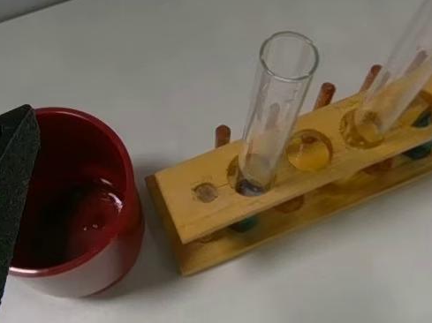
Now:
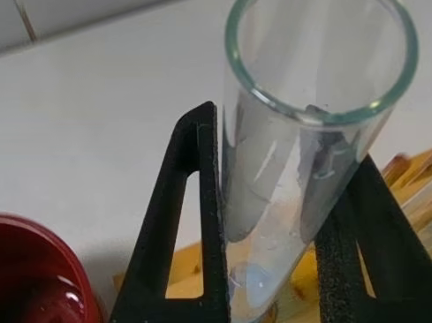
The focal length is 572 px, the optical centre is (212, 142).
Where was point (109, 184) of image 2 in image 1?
[139, 111]
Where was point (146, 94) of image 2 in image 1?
[169, 38]
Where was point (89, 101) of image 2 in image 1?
[121, 45]
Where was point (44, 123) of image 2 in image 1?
[84, 63]
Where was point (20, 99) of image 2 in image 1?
[63, 44]
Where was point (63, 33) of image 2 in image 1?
out of view
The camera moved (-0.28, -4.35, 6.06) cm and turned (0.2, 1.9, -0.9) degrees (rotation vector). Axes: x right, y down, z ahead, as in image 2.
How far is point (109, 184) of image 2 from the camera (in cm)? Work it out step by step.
Same point in image 1: (139, 111)
Lens distortion: small
Corrected for the turn = (139, 111) rotated by (-0.2, -1.9, 0.9) degrees = (120, 112)
Disparity in y = 112 − 184 = -72 px
Pixels from centre = 112 − 142 = -30 px
Depth = (focal length × move down − pixels from centre × move ahead) / disparity = (572 × (-4.35) − (-30) × 6.06) / (-72) = (-2488.2 − (-181.8)) / (-72) = -2306.4 / (-72) = 32.0 cm
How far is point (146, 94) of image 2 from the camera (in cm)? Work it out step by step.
Same point in image 1: (169, 38)
Lens distortion: small
Corrected for the turn = (169, 38) rotated by (-0.2, -1.9, 0.9) degrees = (152, 39)
Disparity in y = 39 − 94 = -55 px
Pixels from centre = 39 − 142 = -103 px
Depth = (focal length × move down − pixels from centre × move ahead) / disparity = (572 × (-4.35) − (-103) × 6.06) / (-55) = (-2488.2 − (-624.18)) / (-55) = -1864.02 / (-55) = 33.9 cm
